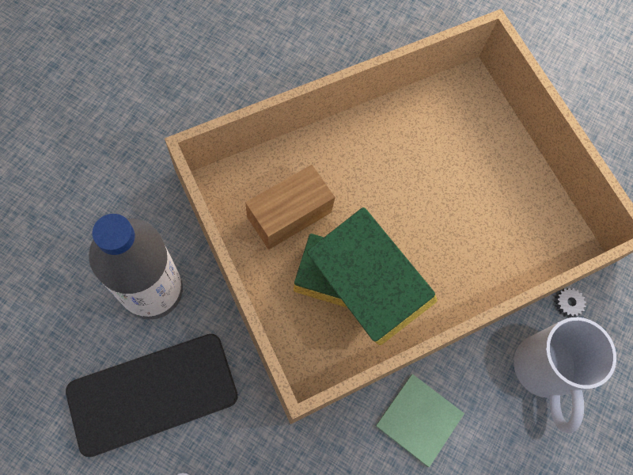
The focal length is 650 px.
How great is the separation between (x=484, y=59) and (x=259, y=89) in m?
0.273

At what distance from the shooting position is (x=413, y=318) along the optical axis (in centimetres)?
60.5

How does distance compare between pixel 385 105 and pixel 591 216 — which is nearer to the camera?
pixel 591 216

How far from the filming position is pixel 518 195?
728 mm

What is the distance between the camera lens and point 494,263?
2.293ft

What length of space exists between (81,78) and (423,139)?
0.401 metres

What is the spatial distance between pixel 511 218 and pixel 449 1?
0.297m

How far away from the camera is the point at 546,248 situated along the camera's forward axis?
70.8 centimetres

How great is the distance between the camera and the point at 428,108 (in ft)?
2.485

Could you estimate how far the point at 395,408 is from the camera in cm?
63.8

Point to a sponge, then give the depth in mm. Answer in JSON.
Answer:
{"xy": [372, 276], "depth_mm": 596}

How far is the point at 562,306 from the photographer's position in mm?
680

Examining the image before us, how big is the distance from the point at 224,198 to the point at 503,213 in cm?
31.0

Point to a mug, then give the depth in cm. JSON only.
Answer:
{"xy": [572, 358], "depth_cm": 66.8}

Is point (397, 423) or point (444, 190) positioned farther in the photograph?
point (444, 190)

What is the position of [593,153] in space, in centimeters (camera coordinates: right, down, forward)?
(28.8, -8.7, 66.9)

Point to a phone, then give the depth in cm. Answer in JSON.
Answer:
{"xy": [150, 394], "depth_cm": 62.6}

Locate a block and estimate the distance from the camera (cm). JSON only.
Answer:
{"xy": [289, 207], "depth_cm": 65.9}

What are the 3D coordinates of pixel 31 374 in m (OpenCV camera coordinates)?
(-0.280, 0.134, 0.633)

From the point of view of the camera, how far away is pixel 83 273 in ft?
2.196

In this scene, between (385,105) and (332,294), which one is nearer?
(332,294)
